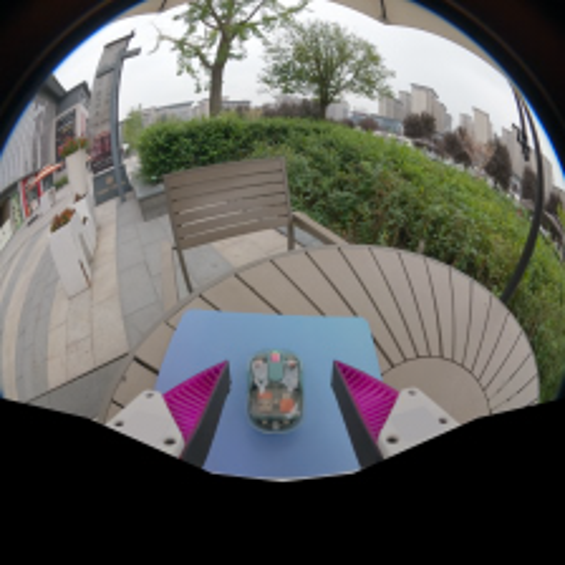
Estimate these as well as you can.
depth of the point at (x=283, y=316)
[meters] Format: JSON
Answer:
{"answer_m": 0.300}
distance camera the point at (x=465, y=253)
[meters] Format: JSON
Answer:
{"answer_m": 1.052}
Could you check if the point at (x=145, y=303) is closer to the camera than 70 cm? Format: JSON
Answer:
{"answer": false}
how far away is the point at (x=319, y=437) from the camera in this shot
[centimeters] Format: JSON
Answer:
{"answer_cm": 17.6}
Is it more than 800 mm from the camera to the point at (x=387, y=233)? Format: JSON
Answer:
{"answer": true}
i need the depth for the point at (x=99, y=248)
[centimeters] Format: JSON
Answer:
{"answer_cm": 186.7}
